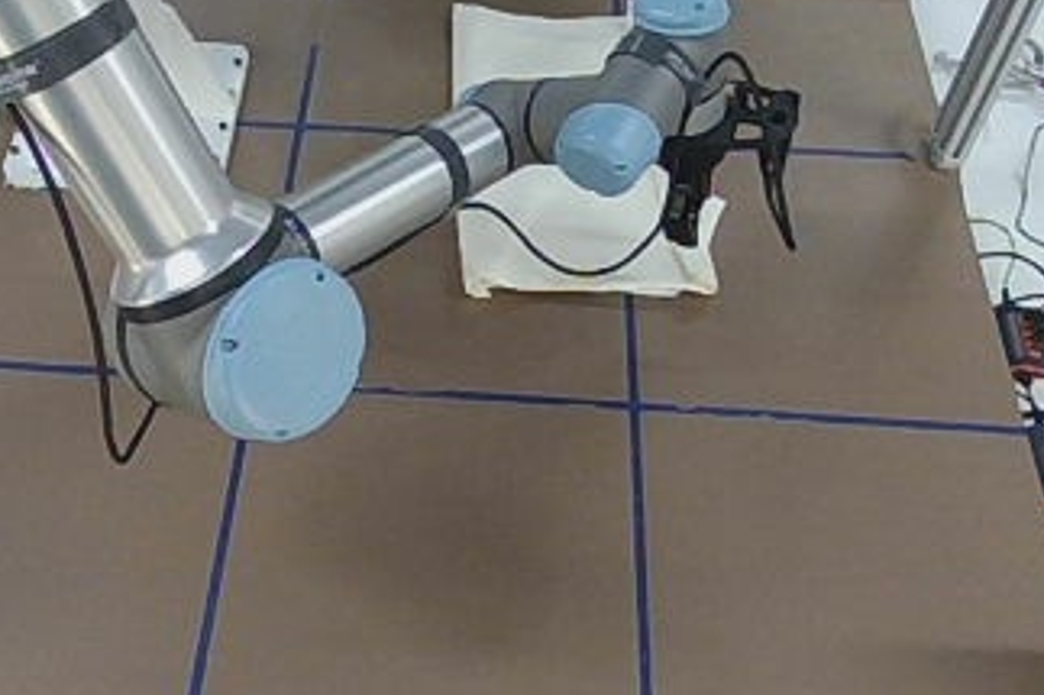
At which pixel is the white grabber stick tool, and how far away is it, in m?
(1029, 63), 1.666 m
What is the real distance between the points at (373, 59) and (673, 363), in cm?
59.8
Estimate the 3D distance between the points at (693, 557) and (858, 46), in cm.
83.1
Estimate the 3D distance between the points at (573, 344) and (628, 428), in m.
0.118
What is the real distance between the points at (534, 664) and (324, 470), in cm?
28.6
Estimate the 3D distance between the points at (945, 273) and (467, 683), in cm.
73.8
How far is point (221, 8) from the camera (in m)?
1.614
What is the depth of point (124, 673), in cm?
106.3
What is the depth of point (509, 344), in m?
1.280
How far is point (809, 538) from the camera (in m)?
1.147
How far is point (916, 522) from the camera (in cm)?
115.6
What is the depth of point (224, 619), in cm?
109.6
